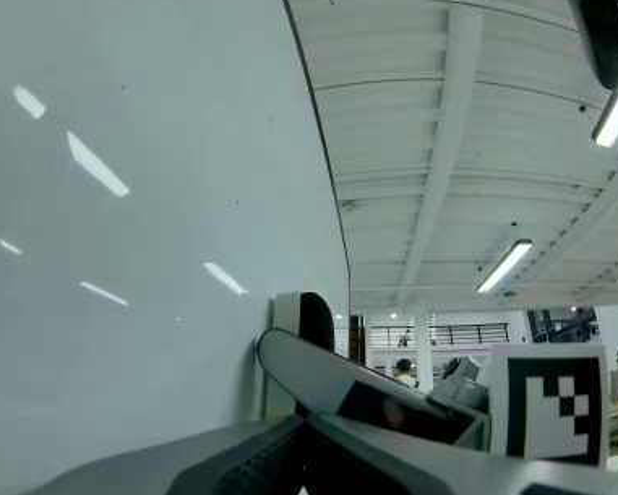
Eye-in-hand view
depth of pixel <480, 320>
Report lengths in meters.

3.58 metres

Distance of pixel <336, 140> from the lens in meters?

1.81 metres

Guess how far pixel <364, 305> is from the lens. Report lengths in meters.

3.64 metres

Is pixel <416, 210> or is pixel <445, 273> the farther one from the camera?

Pixel <445, 273>

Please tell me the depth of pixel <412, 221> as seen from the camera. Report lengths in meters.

2.47 metres

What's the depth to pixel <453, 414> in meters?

0.08 metres

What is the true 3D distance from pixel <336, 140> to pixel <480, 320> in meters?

3.81 metres

